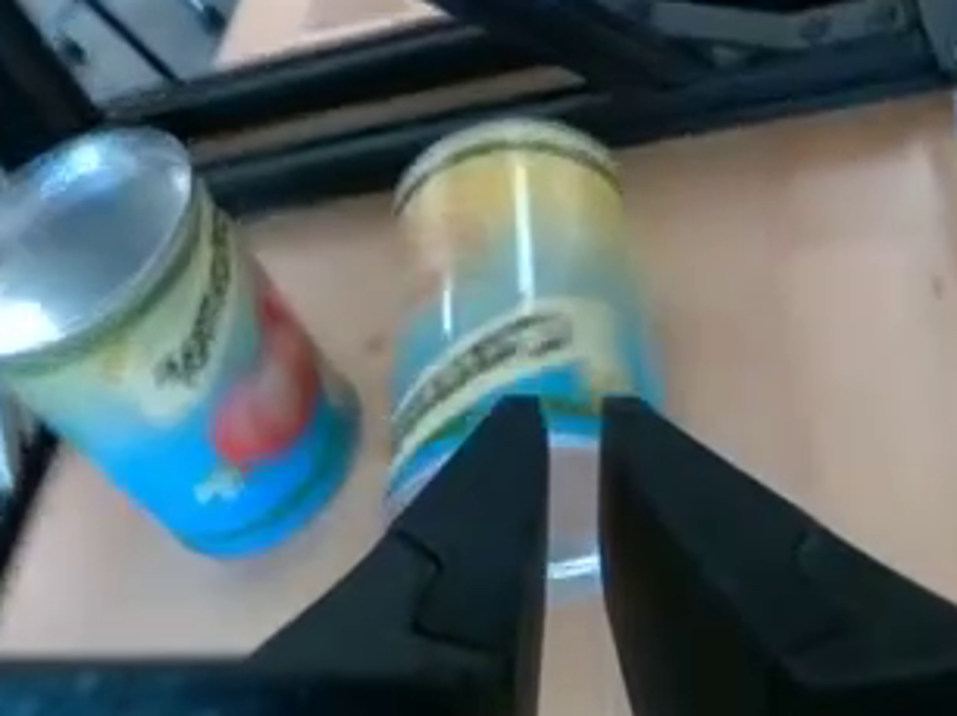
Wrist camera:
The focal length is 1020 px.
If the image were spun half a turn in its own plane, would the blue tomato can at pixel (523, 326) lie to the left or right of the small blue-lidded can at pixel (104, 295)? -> left
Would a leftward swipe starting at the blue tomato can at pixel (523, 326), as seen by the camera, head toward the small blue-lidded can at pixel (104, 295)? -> yes
